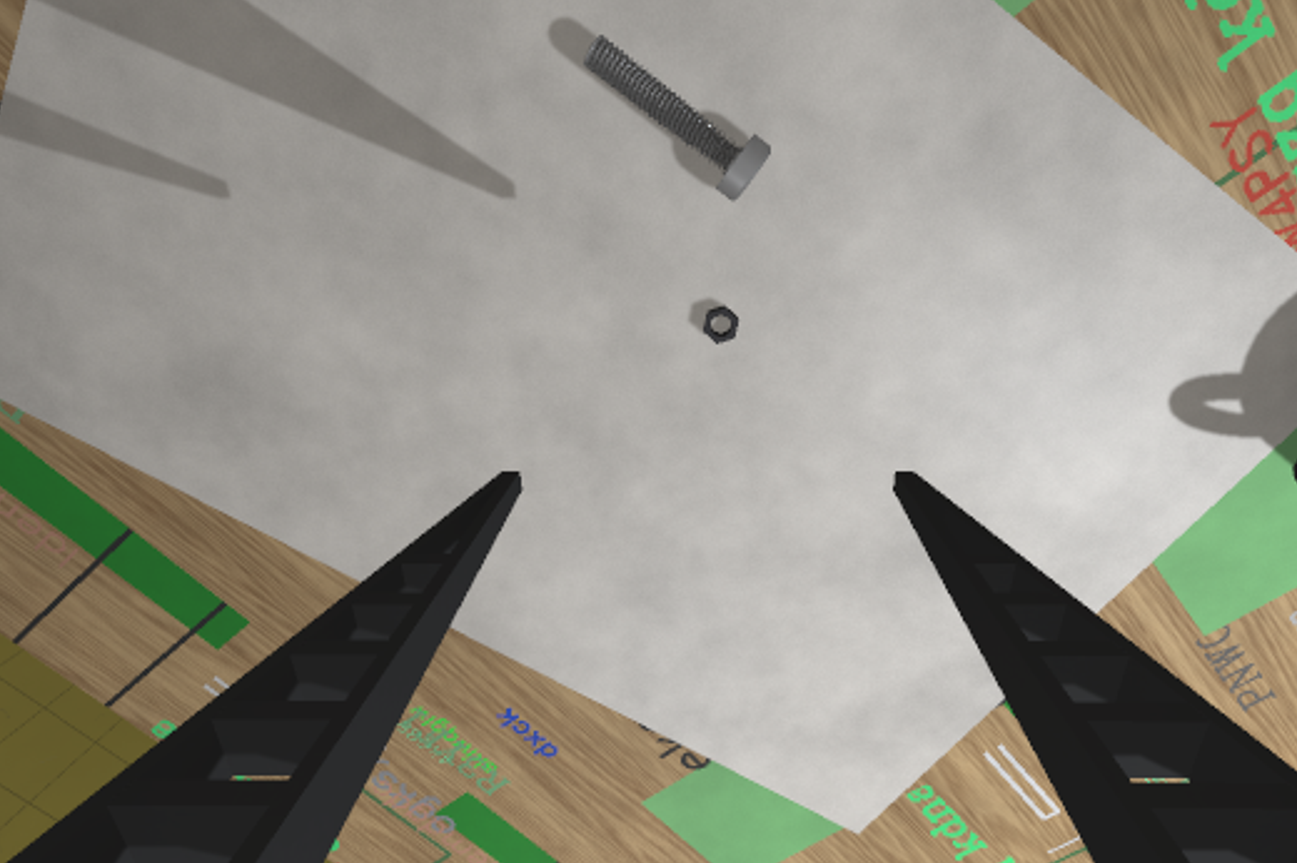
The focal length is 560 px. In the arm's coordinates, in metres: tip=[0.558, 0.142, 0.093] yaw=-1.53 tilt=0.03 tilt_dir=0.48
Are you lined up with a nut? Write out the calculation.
Nut: pixel (722, 335)
Going straight down, the gripper lands at: (710, 339)
Error right in the picture ~ 0.004 m
Error up in the picture ~ 0.004 m
Picture right, in the arm's axes = (cos(yaw), sin(yaw)) = (cos(-1.53), sin(-1.53)) = (0.041, -0.999)
Picture up, in the arm's axes = (-sin(yaw), cos(yaw)) = (0.999, 0.041)
Move = error right * picture right + error up * picture up = 0.004 * (0.041, -0.999) + 0.004 * (0.999, 0.041) = (0.004, -0.004) m
Target = tip + move = (0.558, 0.142) + (0.004, -0.004) = (0.562, 0.138) m
Length of the move = sqrt(0.004**2 + (-0.004)**2) = 0.006 m
Lined up (within 0.02 m)? 0.006 < 0.02, so yes
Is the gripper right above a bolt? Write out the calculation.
Bolt: pixel (677, 115)
Going straight down, the gripper lands at: (710, 339)
Error right in the picture ~ -0.012 m
Error up in the picture ~ 0.084 m
Picture right, in the arm's axes = (cos(yaw), sin(yaw)) = (cos(-1.53), sin(-1.53)) = (0.041, -0.999)
Picture up, in the arm's axes = (-sin(yaw), cos(yaw)) = (0.999, 0.041)
Move = error right * picture right + error up * picture up = -0.012 * (0.041, -0.999) + 0.084 * (0.999, 0.041) = (0.083, 0.015) m
Target = tip + move = (0.558, 0.142) + (0.083, 0.015) = (0.641, 0.157) m
Length of the move = sqrt(0.083**2 + 0.015**2) = 0.084 m
Lined up (within 0.02 m)? 0.084 >= 0.02, so no
